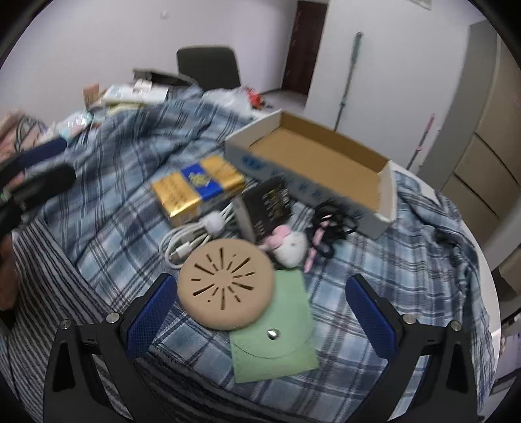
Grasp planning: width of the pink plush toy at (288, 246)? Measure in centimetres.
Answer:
It's about 3.7 cm across.
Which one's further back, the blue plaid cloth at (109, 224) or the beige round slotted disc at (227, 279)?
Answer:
Looks like the blue plaid cloth.
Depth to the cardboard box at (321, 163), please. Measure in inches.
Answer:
Looks like 12.6 in.
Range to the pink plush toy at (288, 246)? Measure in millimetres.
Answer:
Around 176 mm.
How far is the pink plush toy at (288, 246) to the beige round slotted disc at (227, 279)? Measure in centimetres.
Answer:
That's roughly 6.2 cm.
